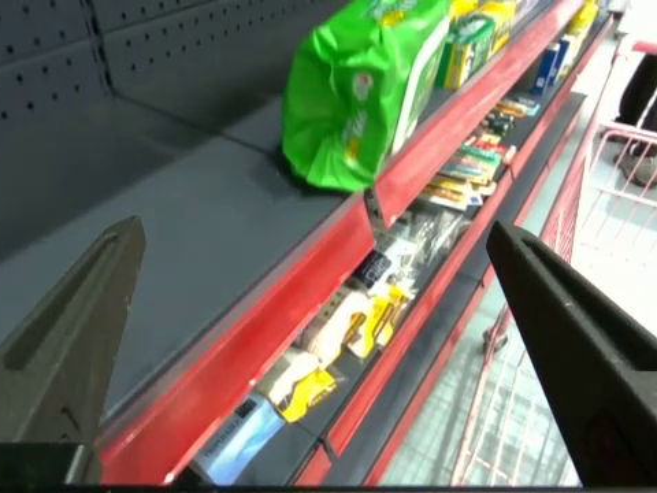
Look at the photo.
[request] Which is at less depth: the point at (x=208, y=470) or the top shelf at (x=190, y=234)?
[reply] the top shelf at (x=190, y=234)
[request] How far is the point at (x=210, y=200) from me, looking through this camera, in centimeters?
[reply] approx. 32.8 centimeters
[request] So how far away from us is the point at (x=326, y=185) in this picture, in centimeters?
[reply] approx. 32.7 centimeters
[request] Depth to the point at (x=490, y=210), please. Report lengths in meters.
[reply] approx. 1.071 meters
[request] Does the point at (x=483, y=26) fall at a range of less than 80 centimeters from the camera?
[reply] yes
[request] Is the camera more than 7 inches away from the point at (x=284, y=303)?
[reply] yes
